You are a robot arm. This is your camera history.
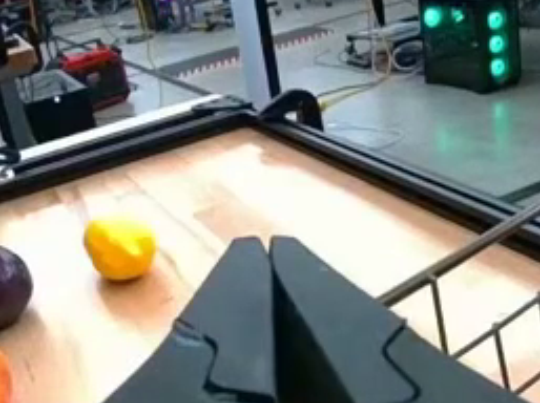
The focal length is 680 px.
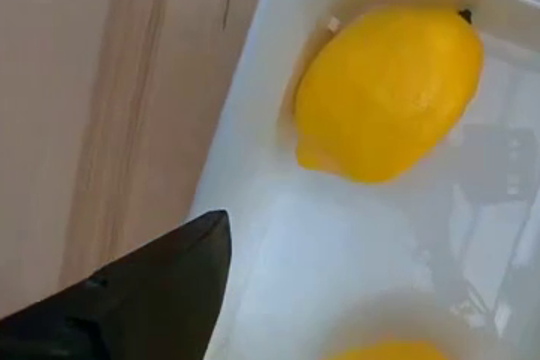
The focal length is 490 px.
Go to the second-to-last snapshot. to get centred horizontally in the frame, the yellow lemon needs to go right.
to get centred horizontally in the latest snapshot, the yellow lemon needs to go left.
